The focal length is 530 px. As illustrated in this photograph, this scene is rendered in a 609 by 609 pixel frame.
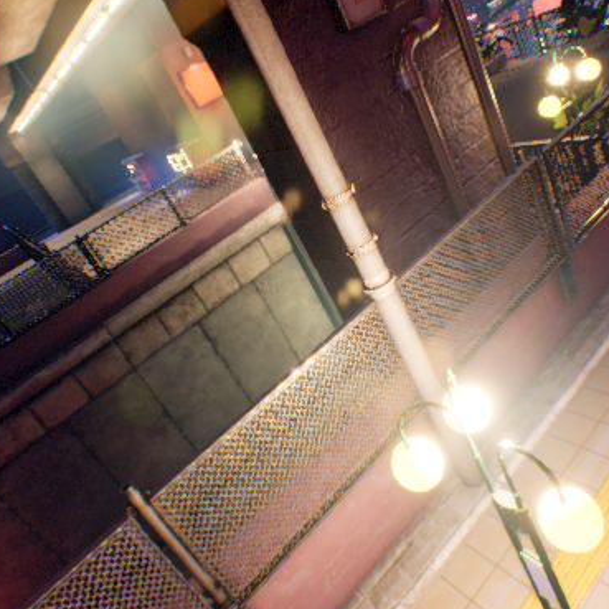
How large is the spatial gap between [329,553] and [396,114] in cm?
470

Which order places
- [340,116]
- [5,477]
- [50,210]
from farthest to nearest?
[50,210], [5,477], [340,116]

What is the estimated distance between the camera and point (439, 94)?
645cm

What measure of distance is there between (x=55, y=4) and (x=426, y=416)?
11.6 metres

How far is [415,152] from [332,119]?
4.22 ft

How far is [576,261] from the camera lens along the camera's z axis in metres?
5.98

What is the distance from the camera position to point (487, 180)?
7162 millimetres

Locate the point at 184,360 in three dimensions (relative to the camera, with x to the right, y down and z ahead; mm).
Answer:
(-3316, 1466, 14992)

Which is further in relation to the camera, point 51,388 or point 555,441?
point 51,388

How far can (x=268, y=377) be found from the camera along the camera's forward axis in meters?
16.5

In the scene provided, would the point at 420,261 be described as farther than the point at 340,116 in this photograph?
No

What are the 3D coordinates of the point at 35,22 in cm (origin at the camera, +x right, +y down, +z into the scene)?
(-610, -646, 1165)

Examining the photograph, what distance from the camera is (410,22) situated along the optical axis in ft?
19.8

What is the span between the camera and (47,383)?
13.0 metres

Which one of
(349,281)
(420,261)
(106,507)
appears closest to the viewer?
(420,261)

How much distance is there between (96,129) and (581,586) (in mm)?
46491

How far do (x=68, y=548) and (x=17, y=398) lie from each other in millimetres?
4298

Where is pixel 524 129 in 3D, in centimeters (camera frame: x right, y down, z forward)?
(508, -408, 1168)

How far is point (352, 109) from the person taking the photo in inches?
228

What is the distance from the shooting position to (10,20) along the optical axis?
1060cm

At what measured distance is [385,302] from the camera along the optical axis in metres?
4.17

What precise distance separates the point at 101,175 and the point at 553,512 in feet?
163

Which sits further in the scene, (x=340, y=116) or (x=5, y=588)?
(x=5, y=588)
